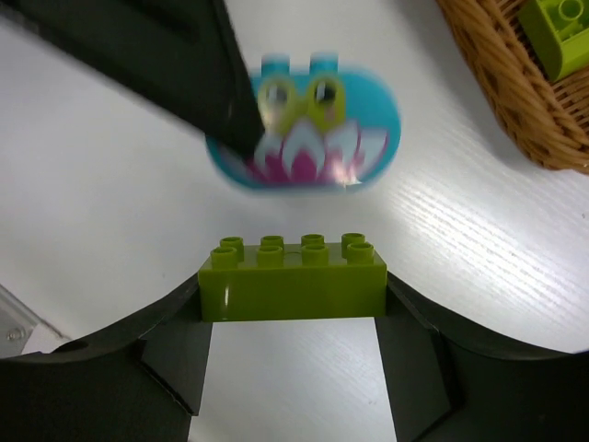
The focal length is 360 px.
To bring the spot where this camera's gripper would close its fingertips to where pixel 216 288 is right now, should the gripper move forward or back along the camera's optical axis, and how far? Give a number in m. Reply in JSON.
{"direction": "back", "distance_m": 0.028}

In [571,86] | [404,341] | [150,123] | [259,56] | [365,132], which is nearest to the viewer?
[404,341]

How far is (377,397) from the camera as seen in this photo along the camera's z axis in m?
0.263

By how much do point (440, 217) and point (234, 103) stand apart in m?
0.185

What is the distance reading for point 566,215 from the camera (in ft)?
0.761

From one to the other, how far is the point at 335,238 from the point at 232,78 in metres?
0.173

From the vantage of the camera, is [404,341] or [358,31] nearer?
[404,341]

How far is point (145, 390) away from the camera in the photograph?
77mm

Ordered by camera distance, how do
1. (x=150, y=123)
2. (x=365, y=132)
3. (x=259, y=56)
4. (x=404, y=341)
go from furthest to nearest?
(x=150, y=123) > (x=259, y=56) > (x=365, y=132) > (x=404, y=341)

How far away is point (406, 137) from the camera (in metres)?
0.248

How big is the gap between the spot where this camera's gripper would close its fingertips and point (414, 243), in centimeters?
13.1

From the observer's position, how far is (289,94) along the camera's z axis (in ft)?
0.400

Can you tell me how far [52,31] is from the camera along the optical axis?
0.285ft

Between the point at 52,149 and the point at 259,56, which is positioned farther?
the point at 52,149

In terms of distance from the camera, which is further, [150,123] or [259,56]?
[150,123]

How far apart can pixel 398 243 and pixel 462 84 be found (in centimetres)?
11.4

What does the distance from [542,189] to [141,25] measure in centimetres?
24.5

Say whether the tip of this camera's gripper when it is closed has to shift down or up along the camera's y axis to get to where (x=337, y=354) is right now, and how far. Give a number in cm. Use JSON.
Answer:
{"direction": "down", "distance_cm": 7.3}

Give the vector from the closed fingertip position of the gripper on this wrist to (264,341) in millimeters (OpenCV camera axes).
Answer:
(-25, 67, 128)

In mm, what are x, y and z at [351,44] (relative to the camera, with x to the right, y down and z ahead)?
(35, -126, 251)

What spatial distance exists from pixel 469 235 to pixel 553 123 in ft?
0.290

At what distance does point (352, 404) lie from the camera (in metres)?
0.267

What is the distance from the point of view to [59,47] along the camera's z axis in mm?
88

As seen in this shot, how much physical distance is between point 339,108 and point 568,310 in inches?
8.65

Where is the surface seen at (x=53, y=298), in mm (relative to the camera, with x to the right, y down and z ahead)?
(-216, 64, 312)

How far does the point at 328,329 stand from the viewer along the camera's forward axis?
26.7cm

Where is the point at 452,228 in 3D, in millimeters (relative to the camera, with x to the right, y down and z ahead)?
(103, 2, 246)
